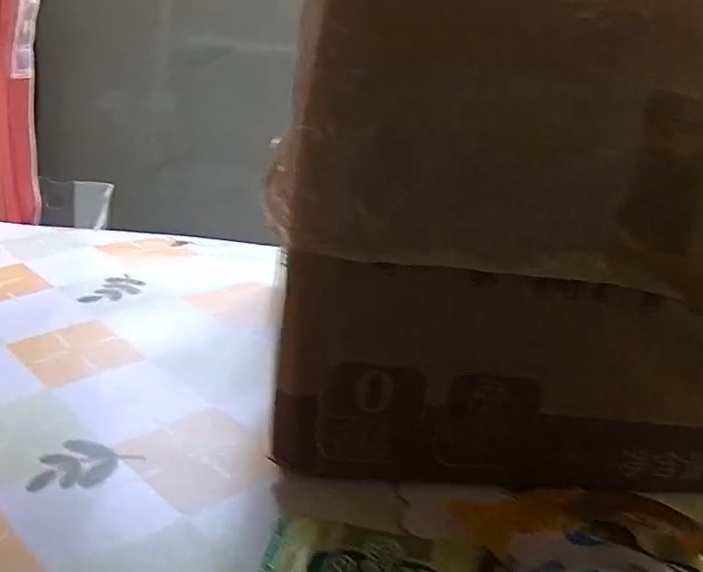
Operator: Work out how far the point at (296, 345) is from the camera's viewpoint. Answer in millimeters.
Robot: 246 mm
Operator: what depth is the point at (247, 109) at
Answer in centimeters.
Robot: 144.6 cm
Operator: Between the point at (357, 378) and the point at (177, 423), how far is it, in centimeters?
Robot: 9.1 cm
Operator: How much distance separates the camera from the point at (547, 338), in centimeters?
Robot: 24.7 cm
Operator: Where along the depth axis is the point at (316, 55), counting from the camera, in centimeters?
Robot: 21.3 cm
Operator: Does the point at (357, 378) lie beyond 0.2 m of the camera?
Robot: Yes
